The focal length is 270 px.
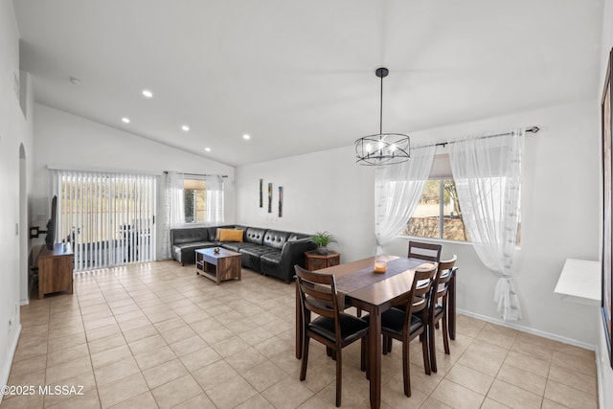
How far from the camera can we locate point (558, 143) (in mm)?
2914

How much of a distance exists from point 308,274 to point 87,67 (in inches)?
154

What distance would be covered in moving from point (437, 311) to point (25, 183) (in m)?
5.32

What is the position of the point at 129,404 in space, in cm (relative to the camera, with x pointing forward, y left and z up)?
(197, 128, -145)

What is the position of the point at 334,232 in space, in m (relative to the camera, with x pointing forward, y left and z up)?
(5.26, -0.55, -0.54)

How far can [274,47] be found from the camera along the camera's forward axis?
8.50 feet

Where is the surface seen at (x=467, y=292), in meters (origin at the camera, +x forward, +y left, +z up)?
(3.58, -2.13, -1.16)

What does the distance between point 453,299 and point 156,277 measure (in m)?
4.99

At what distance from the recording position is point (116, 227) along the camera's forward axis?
594cm

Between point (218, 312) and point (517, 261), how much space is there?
12.2 feet

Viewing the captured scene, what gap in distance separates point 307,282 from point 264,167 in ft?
16.9

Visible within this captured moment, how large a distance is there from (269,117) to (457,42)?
2.76 metres

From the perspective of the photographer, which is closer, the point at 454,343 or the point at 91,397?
the point at 91,397

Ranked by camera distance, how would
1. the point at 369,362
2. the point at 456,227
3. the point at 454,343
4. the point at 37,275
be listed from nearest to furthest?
the point at 369,362 → the point at 454,343 → the point at 456,227 → the point at 37,275

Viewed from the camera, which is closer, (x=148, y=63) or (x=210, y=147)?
(x=148, y=63)

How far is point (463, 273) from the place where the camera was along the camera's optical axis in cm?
362

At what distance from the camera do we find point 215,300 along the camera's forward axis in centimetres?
403

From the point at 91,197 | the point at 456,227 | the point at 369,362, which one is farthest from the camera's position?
the point at 91,197

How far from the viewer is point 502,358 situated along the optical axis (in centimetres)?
262

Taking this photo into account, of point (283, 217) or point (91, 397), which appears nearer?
point (91, 397)

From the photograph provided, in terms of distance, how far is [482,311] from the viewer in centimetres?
347

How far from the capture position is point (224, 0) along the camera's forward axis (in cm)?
212

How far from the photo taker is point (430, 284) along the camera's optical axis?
224 cm
